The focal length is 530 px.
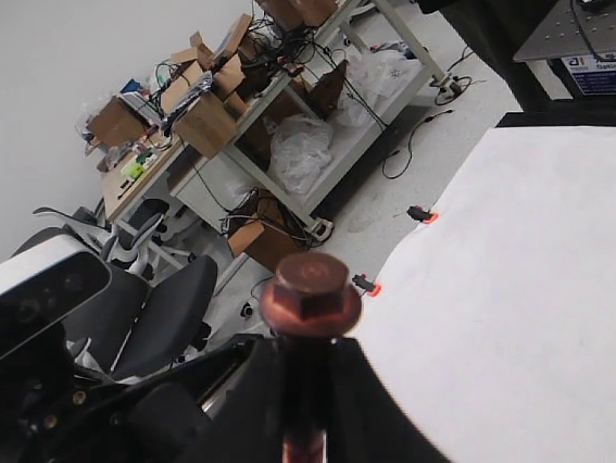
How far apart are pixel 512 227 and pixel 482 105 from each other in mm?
2005

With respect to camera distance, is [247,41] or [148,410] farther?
[247,41]

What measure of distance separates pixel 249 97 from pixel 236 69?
140mm

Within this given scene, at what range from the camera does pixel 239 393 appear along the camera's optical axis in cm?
9.2

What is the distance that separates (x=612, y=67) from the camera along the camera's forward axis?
659 mm

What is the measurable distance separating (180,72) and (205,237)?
1.234m

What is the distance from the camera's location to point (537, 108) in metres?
0.824

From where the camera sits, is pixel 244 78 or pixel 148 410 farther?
pixel 244 78

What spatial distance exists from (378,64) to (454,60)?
418 mm

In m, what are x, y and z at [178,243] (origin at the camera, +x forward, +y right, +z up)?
(3.817, -0.926, -0.089)

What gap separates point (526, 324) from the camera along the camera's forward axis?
535 mm

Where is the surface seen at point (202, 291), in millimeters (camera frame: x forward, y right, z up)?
(1970, -388, -222)

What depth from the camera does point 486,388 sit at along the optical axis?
0.522m

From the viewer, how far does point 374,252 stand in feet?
7.584

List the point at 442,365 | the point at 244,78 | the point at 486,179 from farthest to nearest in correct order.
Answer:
the point at 244,78, the point at 486,179, the point at 442,365

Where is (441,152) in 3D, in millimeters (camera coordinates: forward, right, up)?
(2458, 617, 364)

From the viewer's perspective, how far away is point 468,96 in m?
2.615

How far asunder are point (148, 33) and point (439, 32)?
1.912 meters

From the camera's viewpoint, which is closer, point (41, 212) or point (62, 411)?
point (62, 411)

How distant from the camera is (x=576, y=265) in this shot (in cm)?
53.6

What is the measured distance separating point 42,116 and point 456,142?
266.0cm

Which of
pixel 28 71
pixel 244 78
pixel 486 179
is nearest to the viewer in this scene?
pixel 486 179

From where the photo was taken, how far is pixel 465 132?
2422 mm
